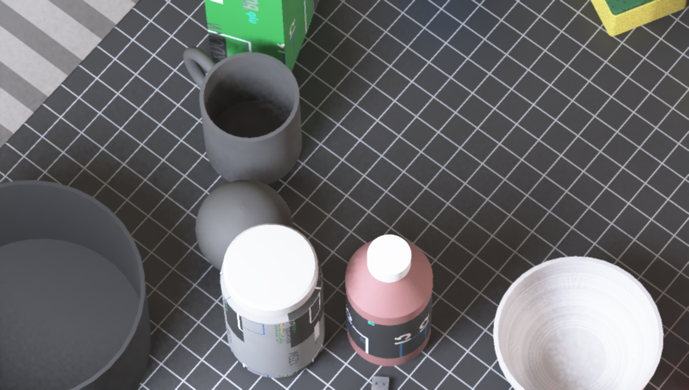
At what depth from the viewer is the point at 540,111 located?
2.239 meters

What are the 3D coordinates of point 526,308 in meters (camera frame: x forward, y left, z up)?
(2.151, -0.132, -0.082)

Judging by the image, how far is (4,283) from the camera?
2181 mm

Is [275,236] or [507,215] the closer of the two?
[275,236]

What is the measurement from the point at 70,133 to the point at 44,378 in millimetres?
198

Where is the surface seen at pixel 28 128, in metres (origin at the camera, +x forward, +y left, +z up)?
(2.238, 0.237, 0.050)

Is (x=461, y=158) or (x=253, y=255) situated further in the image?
(x=461, y=158)

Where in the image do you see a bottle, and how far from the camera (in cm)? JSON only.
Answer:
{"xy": [388, 301], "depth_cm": 206.4}

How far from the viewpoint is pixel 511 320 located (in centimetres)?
214.1

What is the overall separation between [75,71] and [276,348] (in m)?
0.302

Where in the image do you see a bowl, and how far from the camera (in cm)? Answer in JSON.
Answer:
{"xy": [578, 328], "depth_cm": 216.1}

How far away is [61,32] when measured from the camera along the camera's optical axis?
2.986 m

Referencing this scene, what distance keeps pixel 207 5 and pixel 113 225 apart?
0.599 feet

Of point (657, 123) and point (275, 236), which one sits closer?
point (275, 236)

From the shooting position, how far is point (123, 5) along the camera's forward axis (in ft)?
9.838

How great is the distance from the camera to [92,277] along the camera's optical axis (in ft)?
7.160

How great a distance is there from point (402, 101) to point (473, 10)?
9.5 centimetres

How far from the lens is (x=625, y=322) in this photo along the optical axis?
2151 millimetres

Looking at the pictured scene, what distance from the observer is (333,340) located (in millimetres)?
2164
